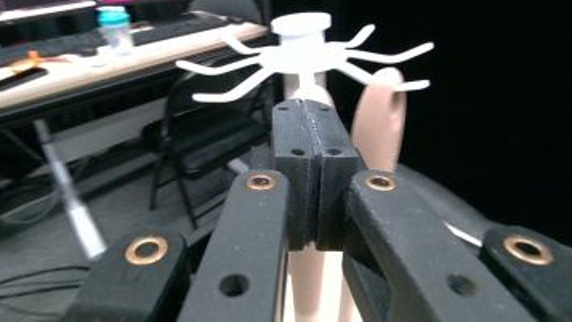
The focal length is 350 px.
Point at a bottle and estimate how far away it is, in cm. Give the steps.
Pixel: (112, 15)
Edge pixels: (112, 7), (118, 55)
Size in the image = sqrt((118 - 112)**2 + (55 - 7)**2) = 48 px
Physical size ~ 15.9 cm
Distance from the camera = focal length * physical size / size in the image = 350 * 15.9 / 48 = 115.9 cm
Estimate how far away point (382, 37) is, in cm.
139.1
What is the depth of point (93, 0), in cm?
135.7
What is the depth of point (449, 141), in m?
1.334
